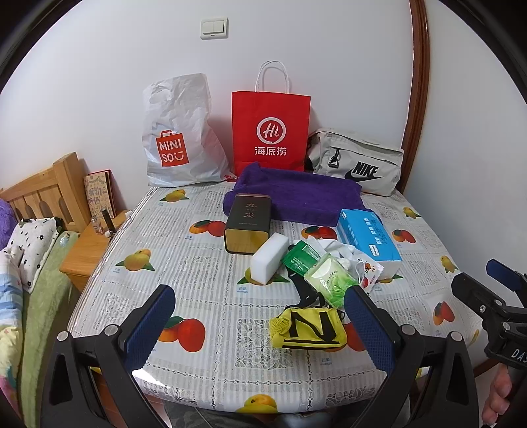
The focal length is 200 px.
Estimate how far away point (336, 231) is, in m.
0.448
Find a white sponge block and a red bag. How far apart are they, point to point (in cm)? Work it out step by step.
White sponge block: pixel (266, 259), depth ≈ 31.0 cm
Red bag: pixel (269, 122), depth ≈ 52.8 cm
Difference across the image ≈ 35.4 cm
Depth difference = 52.8 - 31.0 = 21.8 cm
Total distance = √(difference across the image² + depth difference²) = √(35.4² + 21.8²) = 41.6 cm
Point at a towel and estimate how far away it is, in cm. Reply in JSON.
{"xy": [308, 198], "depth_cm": 54.4}
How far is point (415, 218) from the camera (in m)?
0.518
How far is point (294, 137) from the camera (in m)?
0.559
